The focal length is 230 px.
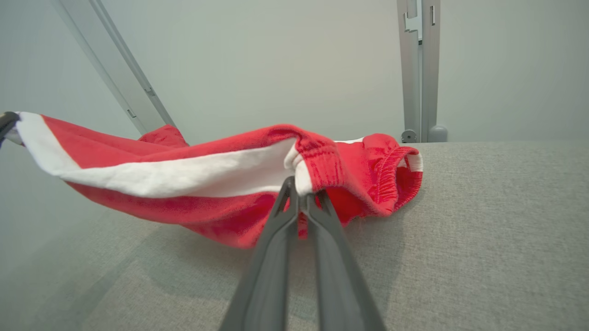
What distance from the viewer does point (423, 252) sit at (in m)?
0.178

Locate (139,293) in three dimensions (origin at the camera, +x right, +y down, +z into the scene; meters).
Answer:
(-0.161, 0.134, 0.230)

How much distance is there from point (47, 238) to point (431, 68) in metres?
1.208

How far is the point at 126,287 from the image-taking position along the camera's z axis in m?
0.244

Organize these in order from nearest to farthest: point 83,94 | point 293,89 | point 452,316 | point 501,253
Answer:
point 452,316
point 501,253
point 293,89
point 83,94

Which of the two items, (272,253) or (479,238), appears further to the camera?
(479,238)

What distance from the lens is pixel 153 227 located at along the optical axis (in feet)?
1.051

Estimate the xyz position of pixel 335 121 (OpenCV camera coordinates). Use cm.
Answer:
(12.0, -12.7, 65.9)

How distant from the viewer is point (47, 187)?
702 millimetres

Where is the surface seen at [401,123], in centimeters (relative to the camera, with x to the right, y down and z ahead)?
(27.6, -10.7, 58.0)

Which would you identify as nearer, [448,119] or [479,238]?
[479,238]

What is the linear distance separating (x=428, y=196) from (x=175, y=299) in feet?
0.869

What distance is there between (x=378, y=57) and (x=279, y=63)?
0.863 feet

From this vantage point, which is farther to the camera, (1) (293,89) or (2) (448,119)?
(1) (293,89)

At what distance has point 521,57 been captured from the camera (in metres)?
0.406

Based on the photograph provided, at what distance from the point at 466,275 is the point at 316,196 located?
14.6 cm

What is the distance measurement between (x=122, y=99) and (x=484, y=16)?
1.139 metres

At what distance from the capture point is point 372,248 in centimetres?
19.3

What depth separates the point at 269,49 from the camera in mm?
619

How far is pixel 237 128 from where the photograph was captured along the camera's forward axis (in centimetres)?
86.4

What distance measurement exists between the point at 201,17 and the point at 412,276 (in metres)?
0.795

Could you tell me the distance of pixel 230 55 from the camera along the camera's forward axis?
2.255ft

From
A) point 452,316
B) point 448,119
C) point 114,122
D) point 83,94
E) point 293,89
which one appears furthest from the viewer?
point 114,122
